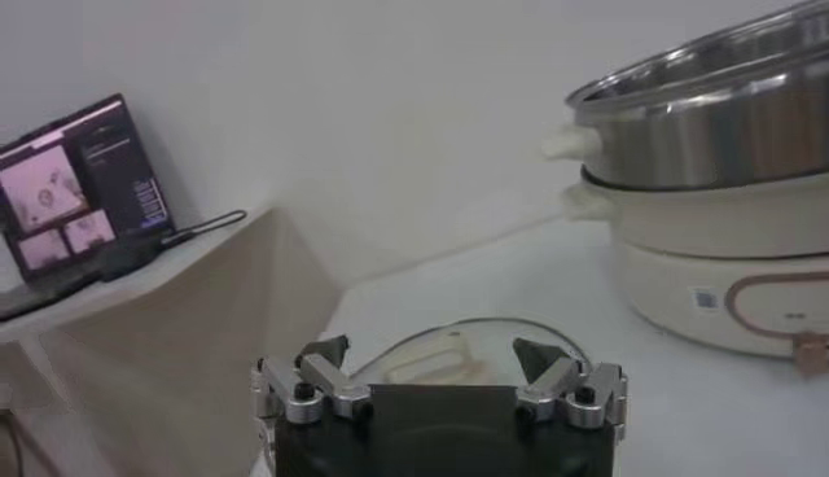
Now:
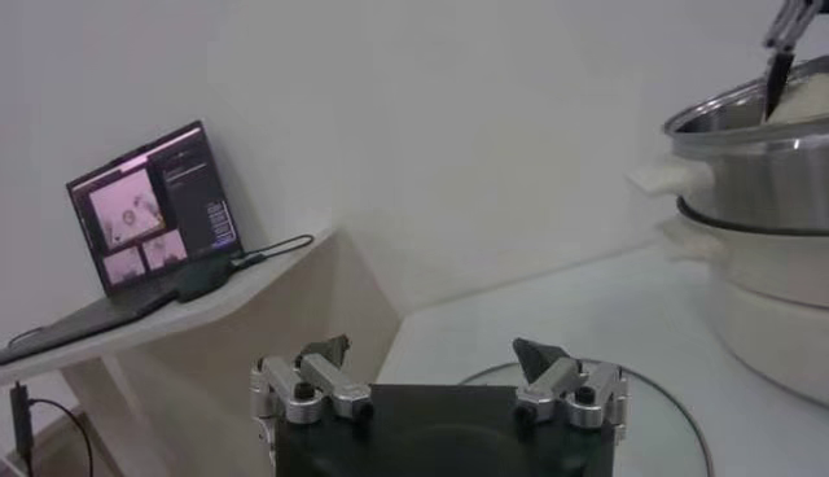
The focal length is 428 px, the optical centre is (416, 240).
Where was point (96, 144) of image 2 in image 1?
[0, 118]
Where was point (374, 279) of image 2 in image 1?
[313, 254]
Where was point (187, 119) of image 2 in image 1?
[104, 94]
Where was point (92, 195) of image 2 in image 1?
[1, 174]
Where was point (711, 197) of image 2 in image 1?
[602, 160]
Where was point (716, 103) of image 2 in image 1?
[615, 78]
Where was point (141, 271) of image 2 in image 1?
[64, 255]
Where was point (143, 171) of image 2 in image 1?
[58, 148]
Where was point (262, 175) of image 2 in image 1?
[192, 151]
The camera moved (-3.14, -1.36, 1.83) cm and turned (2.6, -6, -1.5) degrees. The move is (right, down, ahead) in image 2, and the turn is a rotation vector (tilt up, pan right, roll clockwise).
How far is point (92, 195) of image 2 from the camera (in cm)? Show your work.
Match in image 1: (1, 174)
Lens distortion: small
Corrected for the turn = (1, 174) rotated by (-2.6, 6, 1.5) degrees = (84, 189)
Disparity in x = 84 - 92 = -8 px, too small to triangulate
Estimated depth ~ 88.7 cm
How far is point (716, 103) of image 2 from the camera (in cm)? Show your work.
Match in image 1: (615, 78)
Lens distortion: small
Corrected for the turn = (615, 78) rotated by (-2.6, 6, 1.5) degrees = (673, 97)
Disparity in x = 673 - 716 = -43 px
Pixels from centre = 673 - 416 = 257 px
Depth = (focal length * move right - pixels from centre * move ahead) / disparity = (428 * (-3.14) - 257 * 1.83) / (-43) = (-1343.92 - 470.31) / (-43) = -1814.23 / (-43) = 42.2 cm
